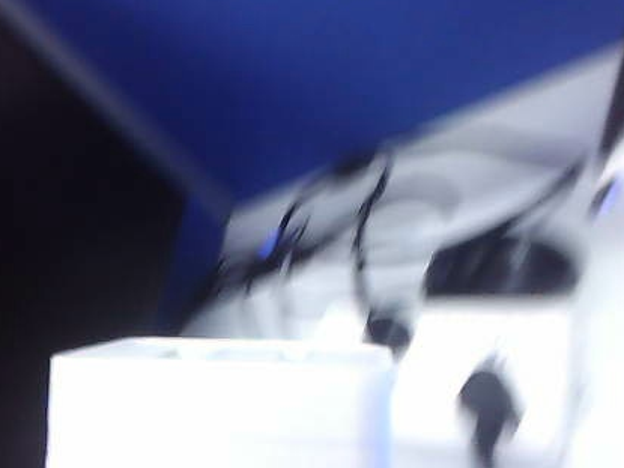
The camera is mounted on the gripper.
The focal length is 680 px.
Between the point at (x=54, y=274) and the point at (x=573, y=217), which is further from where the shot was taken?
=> the point at (x=573, y=217)
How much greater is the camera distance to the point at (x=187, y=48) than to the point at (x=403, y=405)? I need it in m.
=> 0.233 metres
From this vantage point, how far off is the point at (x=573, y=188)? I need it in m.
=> 0.502 metres
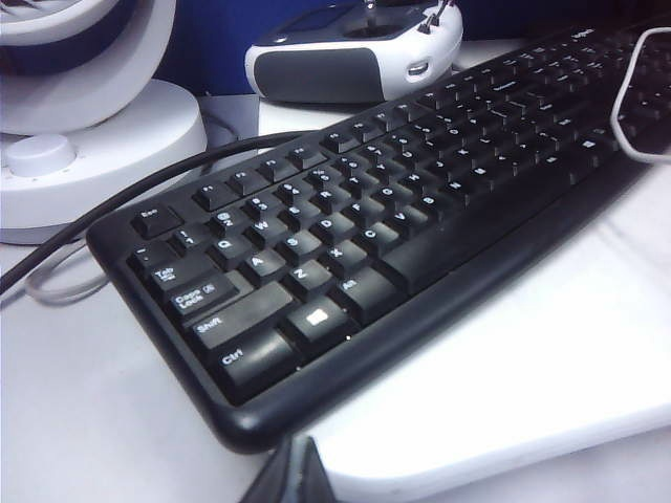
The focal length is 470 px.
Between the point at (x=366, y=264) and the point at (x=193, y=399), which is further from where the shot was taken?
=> the point at (x=366, y=264)
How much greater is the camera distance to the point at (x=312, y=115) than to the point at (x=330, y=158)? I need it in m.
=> 0.110 metres
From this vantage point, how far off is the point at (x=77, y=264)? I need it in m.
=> 0.334 metres
